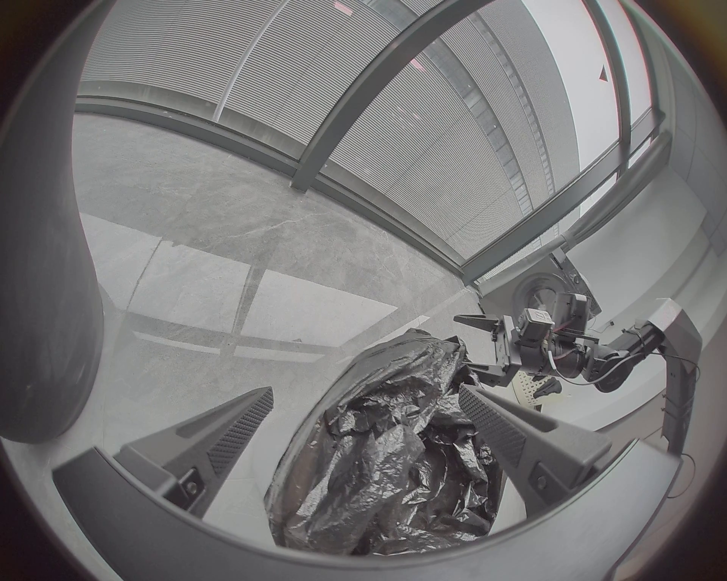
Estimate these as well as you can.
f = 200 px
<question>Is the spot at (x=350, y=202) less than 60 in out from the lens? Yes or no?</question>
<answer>Yes.</answer>
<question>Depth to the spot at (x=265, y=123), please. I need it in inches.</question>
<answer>22.0 in.</answer>
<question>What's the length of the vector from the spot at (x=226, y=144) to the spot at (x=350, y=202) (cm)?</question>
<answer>57.4 cm.</answer>
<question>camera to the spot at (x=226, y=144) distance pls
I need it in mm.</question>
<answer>528 mm.</answer>
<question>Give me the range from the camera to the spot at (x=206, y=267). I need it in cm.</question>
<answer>32.5 cm.</answer>
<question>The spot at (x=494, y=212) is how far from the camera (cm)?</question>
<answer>110.1 cm.</answer>
